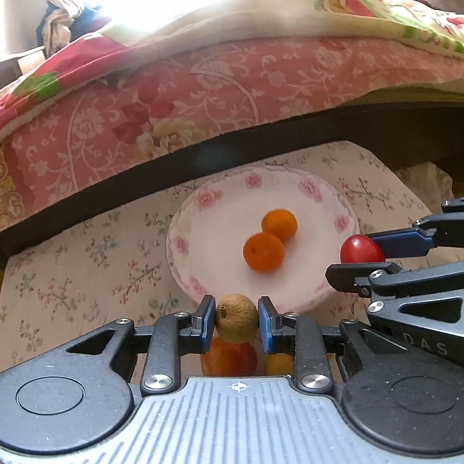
To get the white floral plate at column 212, row 224 to the small brown fruit at column 236, row 311, which way does it have to go in the frame: down or up?
A: down
B: up
-> A
To get to the large red tomato at column 359, row 248, must the orange at column 263, row 250 move right or left in the picture?
A: right
B: left
-> A
Is the orange at column 263, row 250 less than 2 cm wide?
A: No
B: Yes
-> A
In this photo, with respect to the small brown fruit at column 236, row 311, does the large red tomato at column 359, row 248 appear left or right?
A: right
B: left
-> A
To get to the large red tomato at column 359, row 248 in this view, which way must the white floral plate at column 212, row 224 slide, left or right?
A: left
B: right
-> B
Judging by depth from the camera, is the large red tomato at column 359, row 248 closer or farther than the white floral plate at column 212, row 224?
A: closer
B: farther
-> A
From the camera's viewpoint, does the orange at column 263, row 250 sit closer or farther than the small brown fruit at column 236, row 311?
A: farther
B: closer
-> A
